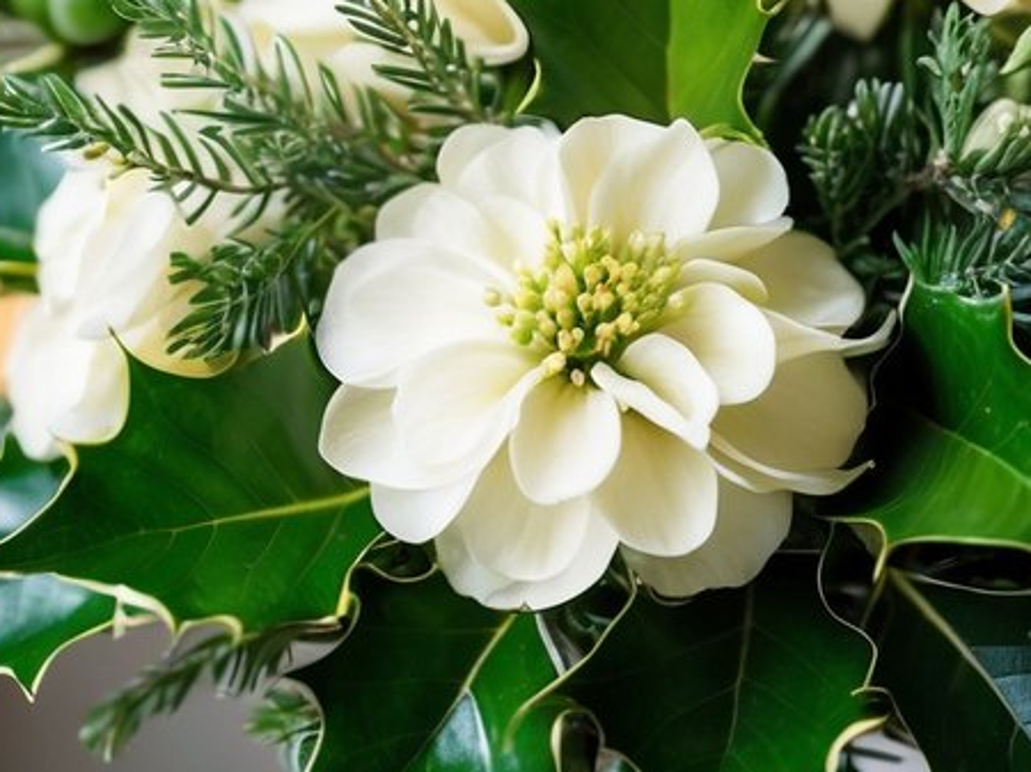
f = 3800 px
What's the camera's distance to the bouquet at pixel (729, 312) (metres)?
Around 0.573 metres
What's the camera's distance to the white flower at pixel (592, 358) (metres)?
Around 0.577 metres
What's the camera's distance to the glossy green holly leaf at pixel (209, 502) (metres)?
Around 0.586 metres
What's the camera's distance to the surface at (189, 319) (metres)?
Around 0.595 metres
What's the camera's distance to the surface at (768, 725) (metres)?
Around 0.577 metres
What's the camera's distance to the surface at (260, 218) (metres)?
Around 0.610 metres
